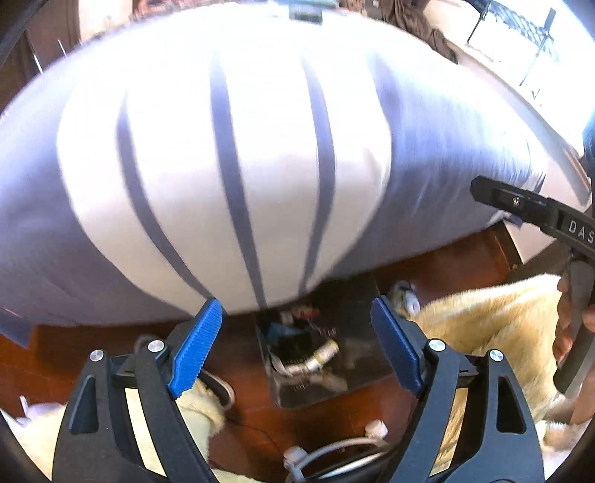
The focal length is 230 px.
**Question:** Which is the closer of the two, the spot at [189, 382] or the dark bin located at [366, 347]?
**Answer:** spot at [189, 382]

**Question:** Which is the closer of the two, the wooden floor located at [241, 356] or the spot at [230, 151]?
**Answer:** spot at [230, 151]

**Question:** Which is the closer of the two, the spot at [323, 312] or the spot at [110, 219]?
**Answer:** spot at [110, 219]

**Question:** Which is the closer of the two, the spot at [350, 143] or the spot at [162, 180]?
**Answer:** spot at [162, 180]

**Question:** Estimate the camera's range to the spot at [391, 346]. Give it in centimetres. Number only.
**Answer:** 8.3

**Question:** What is the Euclidean distance between the wooden floor located at [241, 356] and the dark bin located at [366, 347]? Give it in centimetres. Number only.
**Answer:** 29.1

**Question:** I'd like to know the distance between the spot at [323, 312] and the spot at [230, 151]. Give it in centimetres. Number only.
**Answer:** 46.9

